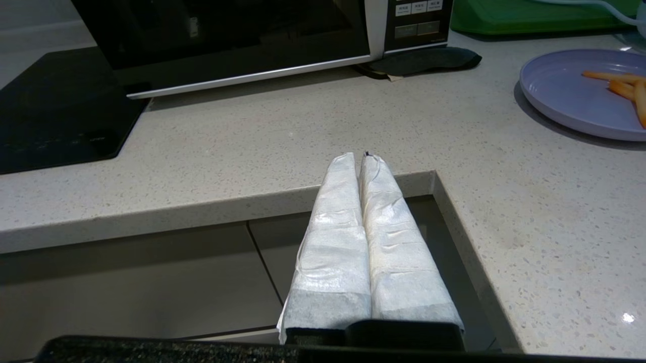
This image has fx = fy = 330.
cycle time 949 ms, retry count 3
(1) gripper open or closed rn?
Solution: It looks closed or very nearly so, with the two fingers side by side.
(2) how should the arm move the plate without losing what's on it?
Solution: Grip it by the rim and keep it level so the food doesn't slide off.
(3) For this image, determine the depth of the plate located at [576, 95]. Report lengths in m.
Solution: 0.404
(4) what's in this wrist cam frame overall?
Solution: A speckled light kitchen counter with a microwave, a black glass-like panel and a plate of food, seen past two white-wrapped gripper fingers.
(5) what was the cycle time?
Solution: 949 ms
